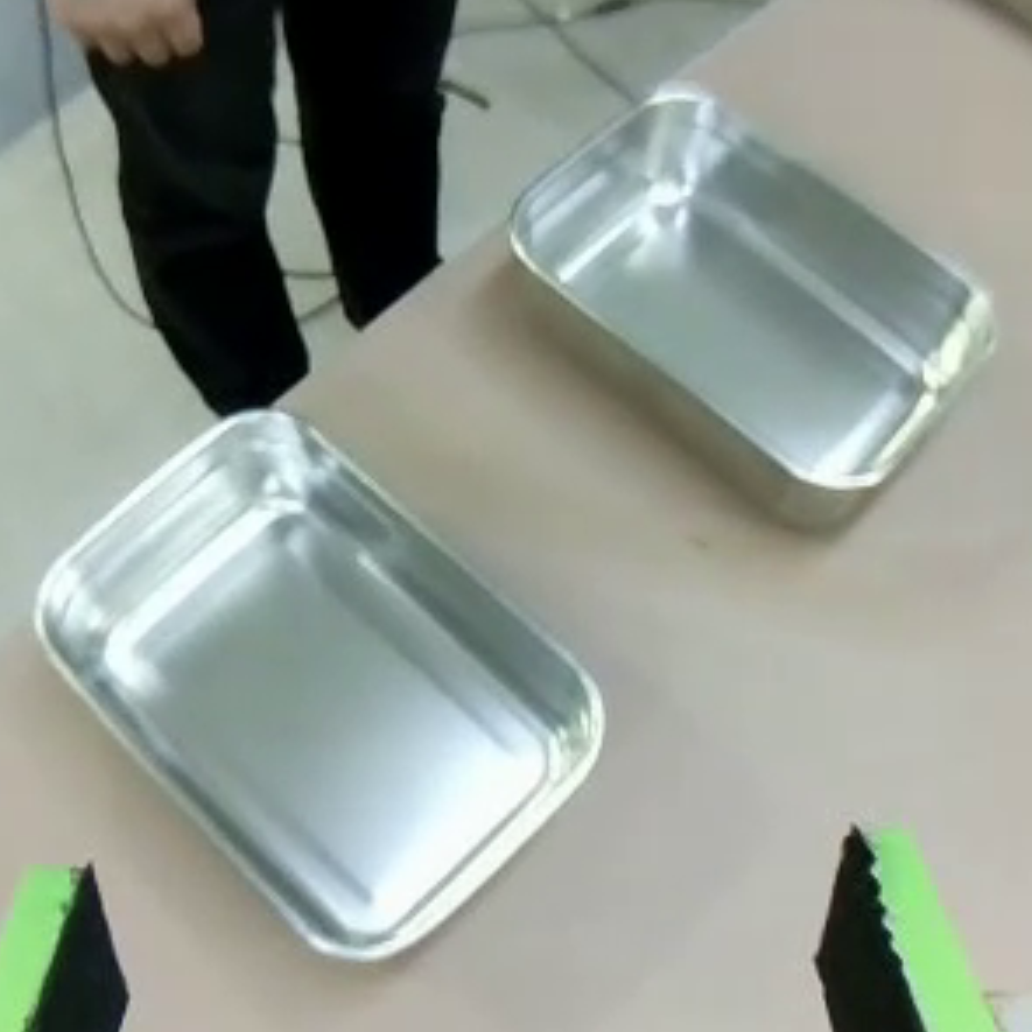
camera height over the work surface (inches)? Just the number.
17.9

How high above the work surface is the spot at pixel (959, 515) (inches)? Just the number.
0.0

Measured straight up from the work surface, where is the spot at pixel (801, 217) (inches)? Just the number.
1.2

